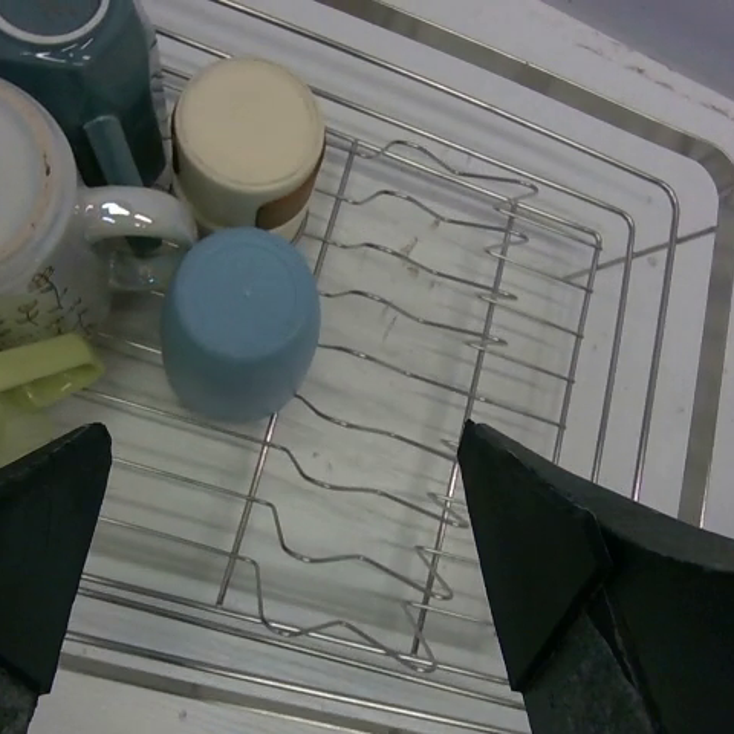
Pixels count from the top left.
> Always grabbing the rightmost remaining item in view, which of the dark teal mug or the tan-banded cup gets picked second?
the dark teal mug
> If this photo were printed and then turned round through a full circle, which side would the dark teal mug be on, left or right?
left
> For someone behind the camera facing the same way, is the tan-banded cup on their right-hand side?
no
